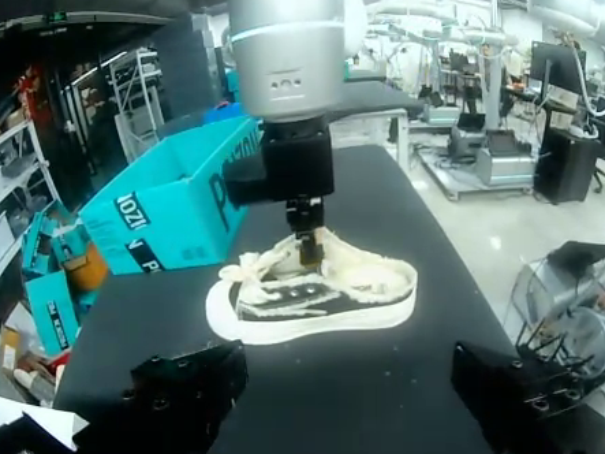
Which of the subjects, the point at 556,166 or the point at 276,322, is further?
the point at 556,166

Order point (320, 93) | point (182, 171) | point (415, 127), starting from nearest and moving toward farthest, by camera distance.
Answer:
point (320, 93) < point (182, 171) < point (415, 127)

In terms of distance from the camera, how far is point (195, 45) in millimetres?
1482

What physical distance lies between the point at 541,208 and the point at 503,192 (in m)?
0.336

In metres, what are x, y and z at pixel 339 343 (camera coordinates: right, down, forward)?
(0.041, 0.139, 0.323)

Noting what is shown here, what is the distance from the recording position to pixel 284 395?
10.90 inches

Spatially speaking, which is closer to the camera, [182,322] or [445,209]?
[182,322]

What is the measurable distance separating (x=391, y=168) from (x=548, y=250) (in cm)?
132.4

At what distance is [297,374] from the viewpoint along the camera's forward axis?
298mm

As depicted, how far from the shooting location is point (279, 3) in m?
0.160

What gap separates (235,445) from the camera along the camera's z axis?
0.232 meters

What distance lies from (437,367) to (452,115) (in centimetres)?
291.8

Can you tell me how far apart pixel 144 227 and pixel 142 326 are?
6.21 inches

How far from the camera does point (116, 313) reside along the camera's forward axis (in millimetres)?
421

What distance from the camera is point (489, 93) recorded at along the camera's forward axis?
5.350 ft

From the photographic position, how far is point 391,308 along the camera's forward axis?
298mm

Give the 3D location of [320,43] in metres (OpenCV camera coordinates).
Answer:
(0.008, -0.136, 0.184)

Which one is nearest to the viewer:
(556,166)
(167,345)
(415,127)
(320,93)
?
(320,93)

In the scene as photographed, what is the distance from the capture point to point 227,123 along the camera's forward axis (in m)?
0.718

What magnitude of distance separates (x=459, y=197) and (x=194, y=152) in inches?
67.75

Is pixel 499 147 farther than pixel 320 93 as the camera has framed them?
Yes

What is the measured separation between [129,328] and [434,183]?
2148 mm

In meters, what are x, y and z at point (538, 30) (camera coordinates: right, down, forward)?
(2.834, -2.610, 2.077)
